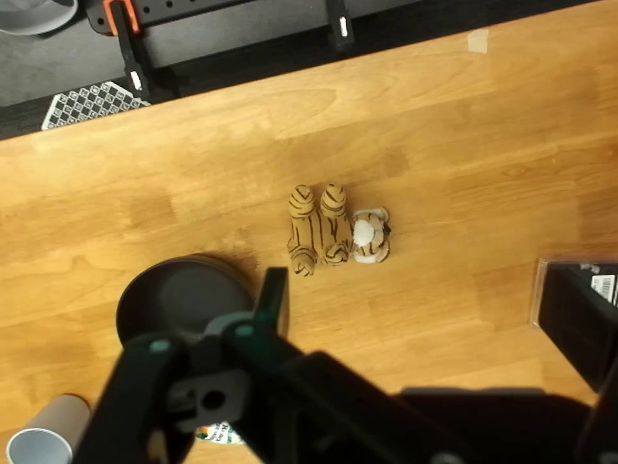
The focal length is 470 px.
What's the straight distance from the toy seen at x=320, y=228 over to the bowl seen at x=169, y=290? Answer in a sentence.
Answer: The distance of the toy seen at x=320, y=228 from the bowl seen at x=169, y=290 is about 22.1 centimetres.
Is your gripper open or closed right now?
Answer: My gripper looks open, with its dark fingers spread apart at the bottom and right of the view.
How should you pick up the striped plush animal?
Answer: Grip it gently around its body.
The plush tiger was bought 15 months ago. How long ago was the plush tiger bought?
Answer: 15 months ago.
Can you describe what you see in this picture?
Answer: A striped plush tiger lies on a wooden tabletop near a dark round container and a light grey cup, with parts of a black gripper in the foreground.
